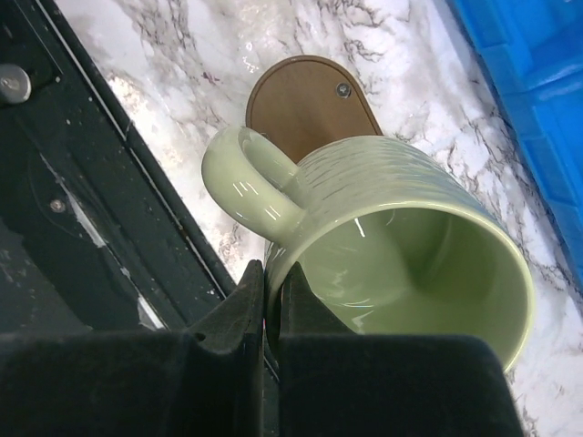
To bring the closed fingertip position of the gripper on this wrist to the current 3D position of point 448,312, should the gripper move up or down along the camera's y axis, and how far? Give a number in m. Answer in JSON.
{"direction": "down", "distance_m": 0.022}

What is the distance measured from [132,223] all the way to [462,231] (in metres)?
0.275

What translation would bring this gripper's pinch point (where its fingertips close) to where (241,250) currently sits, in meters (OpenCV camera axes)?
(-0.044, 0.009, 0.189)

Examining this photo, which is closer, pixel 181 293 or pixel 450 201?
pixel 450 201

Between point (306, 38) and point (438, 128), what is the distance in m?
0.145

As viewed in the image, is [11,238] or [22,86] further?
[11,238]

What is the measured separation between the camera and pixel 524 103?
0.286 m

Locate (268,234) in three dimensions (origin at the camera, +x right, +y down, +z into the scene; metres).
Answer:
(-0.009, 0.005, 0.122)

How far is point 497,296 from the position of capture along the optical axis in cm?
13.3

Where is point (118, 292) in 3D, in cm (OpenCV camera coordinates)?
(-16.4, 6.7, 33.2)

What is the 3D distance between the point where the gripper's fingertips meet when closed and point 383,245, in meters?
0.063

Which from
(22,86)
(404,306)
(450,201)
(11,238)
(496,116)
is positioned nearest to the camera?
(450,201)

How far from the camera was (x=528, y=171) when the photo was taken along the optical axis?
1.157ft

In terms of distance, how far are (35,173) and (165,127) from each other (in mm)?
116

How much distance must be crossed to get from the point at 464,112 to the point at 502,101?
32mm

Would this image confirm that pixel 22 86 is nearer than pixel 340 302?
No

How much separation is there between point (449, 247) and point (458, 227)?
13 millimetres

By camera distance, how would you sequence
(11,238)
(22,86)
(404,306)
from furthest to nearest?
(11,238) > (22,86) > (404,306)

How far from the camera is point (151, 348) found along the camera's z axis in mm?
34

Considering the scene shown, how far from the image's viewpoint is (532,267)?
0.379 meters

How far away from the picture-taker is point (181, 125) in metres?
0.307

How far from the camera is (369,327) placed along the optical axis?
17.5cm

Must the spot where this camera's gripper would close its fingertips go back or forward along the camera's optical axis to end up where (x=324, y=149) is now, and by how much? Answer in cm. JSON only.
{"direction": "forward", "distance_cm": 2.0}

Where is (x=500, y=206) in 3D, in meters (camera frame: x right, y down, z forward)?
(0.208, -0.015, 0.357)

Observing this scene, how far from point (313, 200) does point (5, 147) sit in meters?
0.302

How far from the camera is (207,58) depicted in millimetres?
297

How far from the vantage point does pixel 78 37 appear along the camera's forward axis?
0.928ft
